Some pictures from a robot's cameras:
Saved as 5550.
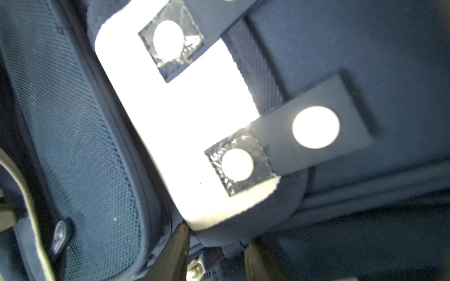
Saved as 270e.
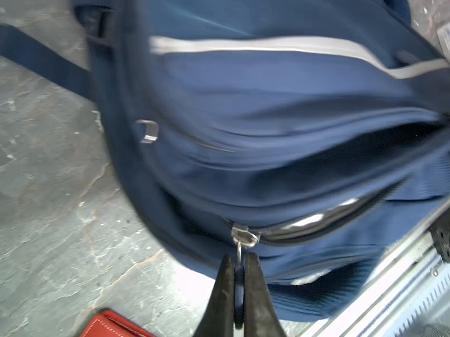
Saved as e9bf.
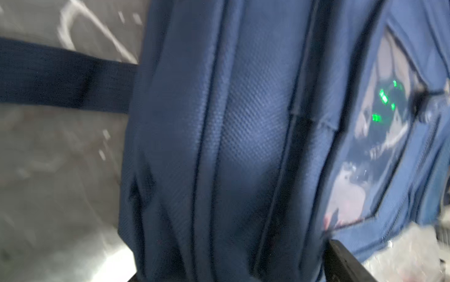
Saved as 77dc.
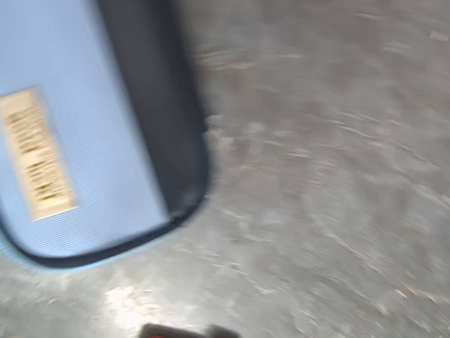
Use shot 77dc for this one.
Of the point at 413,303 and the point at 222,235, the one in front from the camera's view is the point at 222,235.
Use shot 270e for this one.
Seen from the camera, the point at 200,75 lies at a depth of 10.1 cm.
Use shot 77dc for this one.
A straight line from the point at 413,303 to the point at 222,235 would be 15.7 cm long.
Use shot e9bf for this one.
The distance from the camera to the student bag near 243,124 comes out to 6.4 cm.
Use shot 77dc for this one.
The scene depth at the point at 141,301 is 20.9 cm.
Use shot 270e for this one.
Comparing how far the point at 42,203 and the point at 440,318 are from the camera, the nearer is the point at 42,203.
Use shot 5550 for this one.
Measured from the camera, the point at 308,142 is 6.2 cm away.
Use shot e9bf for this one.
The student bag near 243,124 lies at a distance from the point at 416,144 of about 15.3 cm.
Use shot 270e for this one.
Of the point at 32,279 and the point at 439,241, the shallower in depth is the point at 32,279.
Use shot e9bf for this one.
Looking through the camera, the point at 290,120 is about 6.7 cm away.
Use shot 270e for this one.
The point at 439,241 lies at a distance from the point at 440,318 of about 12.7 cm.
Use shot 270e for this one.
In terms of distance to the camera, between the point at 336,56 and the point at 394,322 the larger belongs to the point at 394,322.
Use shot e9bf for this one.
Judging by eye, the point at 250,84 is 6.1 cm from the camera.
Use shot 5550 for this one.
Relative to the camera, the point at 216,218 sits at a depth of 8.1 cm.
